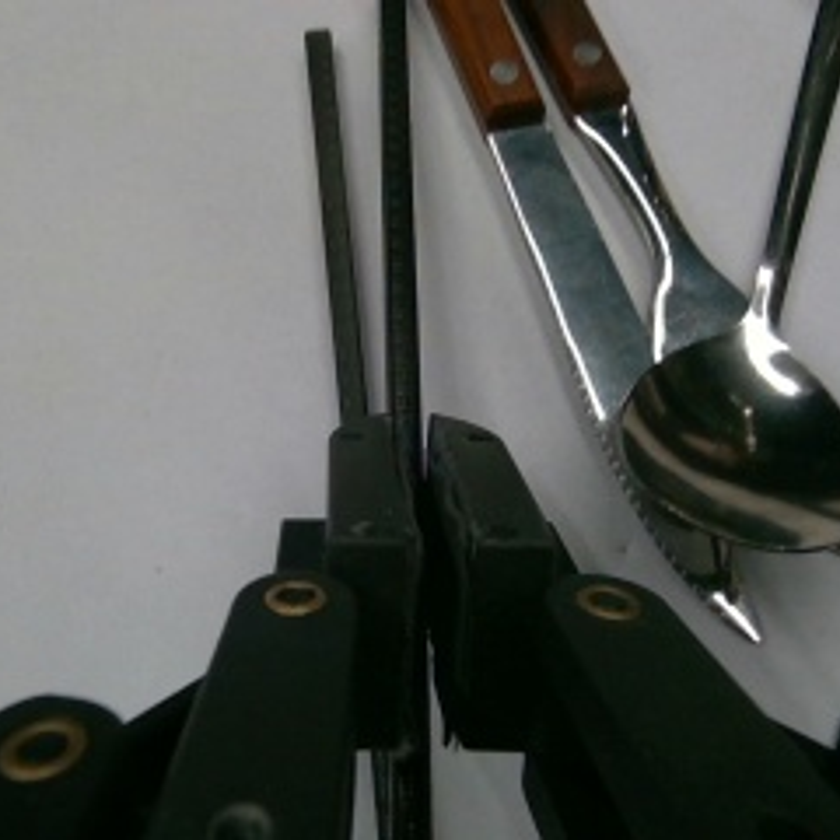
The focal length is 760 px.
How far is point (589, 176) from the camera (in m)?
0.155
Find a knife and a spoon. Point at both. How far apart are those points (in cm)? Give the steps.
Knife: pixel (603, 330), depth ≈ 13.7 cm
Spoon: pixel (743, 449), depth ≈ 10.8 cm
Gap across the image ≈ 2.3 cm
Depth gap = 13.7 - 10.8 = 2.9 cm
Total distance = sqrt(gap across the image^2 + depth gap^2) = sqrt(2.3^2 + 2.9^2) = 3.7 cm
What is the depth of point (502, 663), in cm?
7.2
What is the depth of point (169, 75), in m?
0.177
